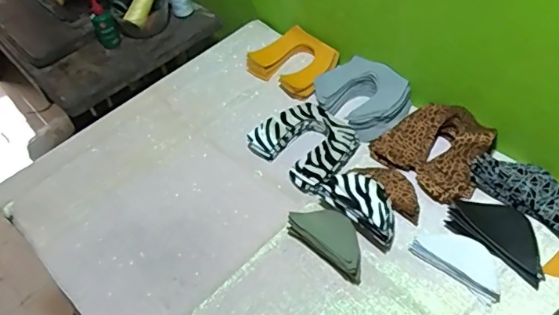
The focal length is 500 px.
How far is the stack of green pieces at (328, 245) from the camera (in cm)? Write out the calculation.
Edges: (289, 213), (360, 269)
Physical span ≈ 12.4 cm
Span in the image = √((360 − 289)² + (269 − 213)²) = 90 px
Depth = focal length × physical span / span in the image = 500 × 12.4 / 90 = 68.9 cm
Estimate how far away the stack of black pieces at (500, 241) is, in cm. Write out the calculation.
Edges: (448, 209), (544, 275)
Physical span ≈ 15.7 cm
Span in the image = √((544 − 448)² + (275 − 209)²) = 116 px
Depth = focal length × physical span / span in the image = 500 × 15.7 / 116 = 67.7 cm
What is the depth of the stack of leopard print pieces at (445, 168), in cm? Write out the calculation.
Edges: (381, 135), (471, 197)
Physical span ≈ 16.6 cm
Span in the image = √((471 − 381)² + (197 − 135)²) = 109 px
Depth = focal length × physical span / span in the image = 500 × 16.6 / 109 = 76.1 cm
